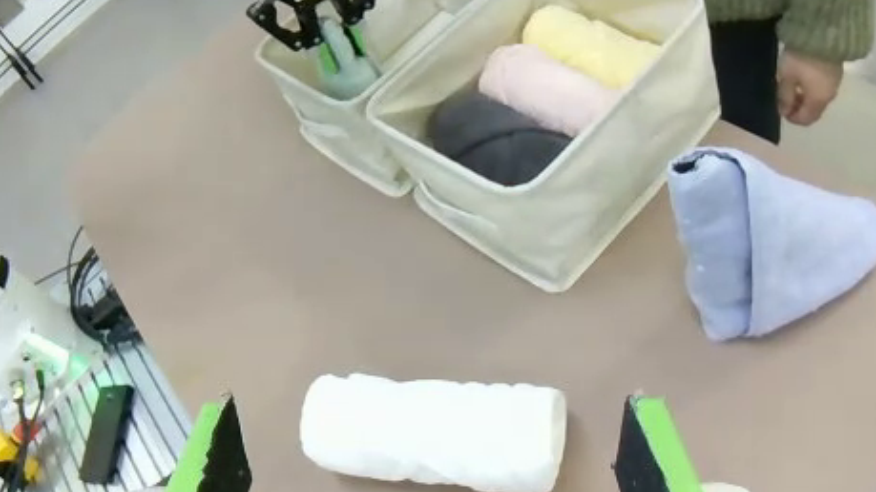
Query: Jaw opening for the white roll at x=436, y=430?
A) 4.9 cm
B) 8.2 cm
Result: B
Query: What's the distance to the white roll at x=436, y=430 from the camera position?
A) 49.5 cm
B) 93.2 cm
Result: A
